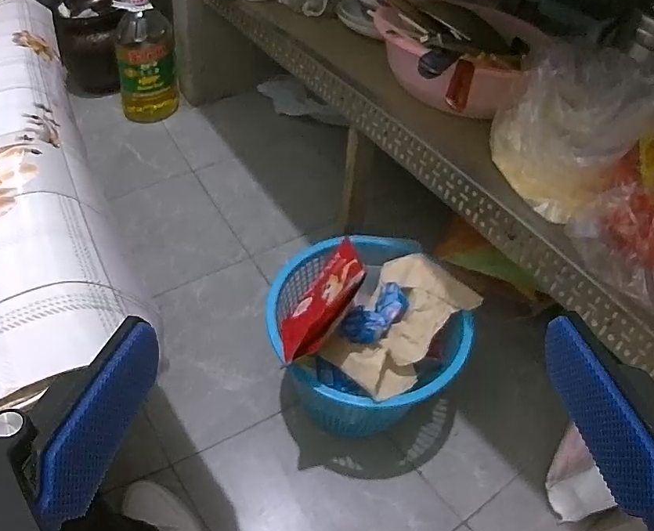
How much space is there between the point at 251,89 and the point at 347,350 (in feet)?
3.275

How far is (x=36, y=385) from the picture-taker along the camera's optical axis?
0.697 feet

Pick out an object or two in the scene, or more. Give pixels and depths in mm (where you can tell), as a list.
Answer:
- blue wrapper (381, 306): 556 mm
- low shelf (420, 138): 574 mm
- red snack packet (322, 302)
- pink basin (423, 81)
- oil bottle (146, 59): 1044 mm
- dark jar (91, 44): 1097 mm

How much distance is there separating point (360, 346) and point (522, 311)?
46.0cm

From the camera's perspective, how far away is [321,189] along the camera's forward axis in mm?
1039

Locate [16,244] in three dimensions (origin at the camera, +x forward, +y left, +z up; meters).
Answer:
(0.270, 0.205, 0.006)

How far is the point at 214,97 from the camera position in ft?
4.065

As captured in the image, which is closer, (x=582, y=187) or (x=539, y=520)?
(x=582, y=187)

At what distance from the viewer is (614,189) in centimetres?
40.1

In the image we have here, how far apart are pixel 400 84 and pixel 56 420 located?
0.658 metres

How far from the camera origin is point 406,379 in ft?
1.720

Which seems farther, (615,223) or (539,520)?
(539,520)

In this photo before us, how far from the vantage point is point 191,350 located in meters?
0.770

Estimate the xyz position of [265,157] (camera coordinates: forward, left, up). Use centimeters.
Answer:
(110.3, 14.5, 25.0)

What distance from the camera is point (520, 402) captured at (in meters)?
0.728

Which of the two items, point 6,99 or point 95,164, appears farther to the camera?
point 95,164

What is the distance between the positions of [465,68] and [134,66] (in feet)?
2.929

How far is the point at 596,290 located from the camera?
43.3 cm
